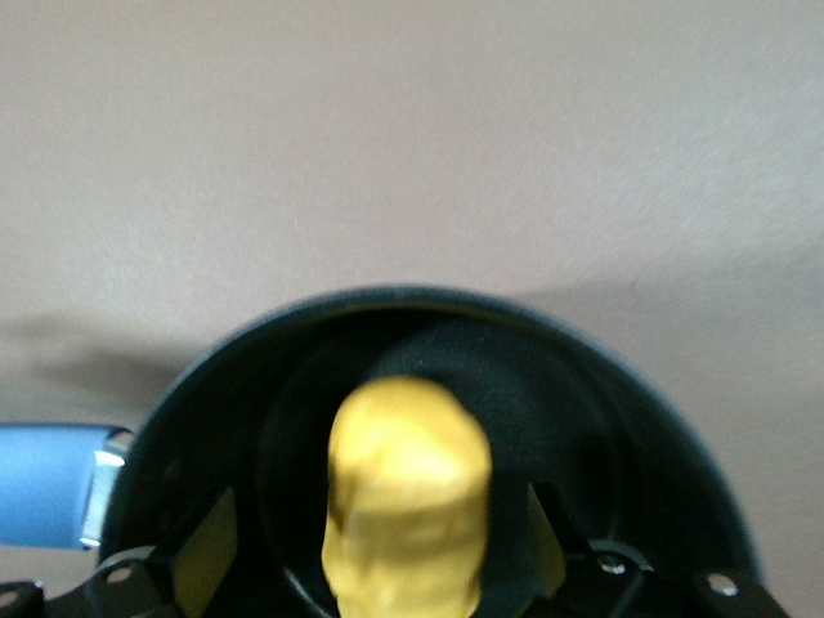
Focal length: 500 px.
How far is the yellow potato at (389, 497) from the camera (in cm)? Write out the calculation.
Real size ≈ 5.1 cm
Endpoints: (329, 494), (488, 504)
Size in pixels = √((488 - 329)² + (504 - 494)²) = 159 px
Distance from the camera = focal length × real size / size in pixels = 500 × 5.1 / 159 = 16.0 cm
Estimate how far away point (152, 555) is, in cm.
11.4
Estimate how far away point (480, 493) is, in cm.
15.5
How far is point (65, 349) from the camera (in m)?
0.223
